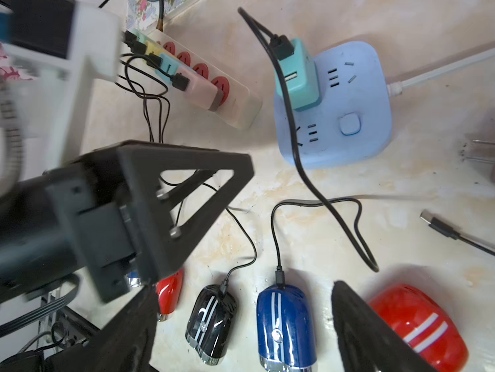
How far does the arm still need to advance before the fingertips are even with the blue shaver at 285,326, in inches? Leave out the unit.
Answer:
2.3
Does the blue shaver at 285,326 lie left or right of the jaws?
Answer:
right
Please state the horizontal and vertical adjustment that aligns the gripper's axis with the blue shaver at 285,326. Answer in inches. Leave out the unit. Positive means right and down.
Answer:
[1.4, 4.8]
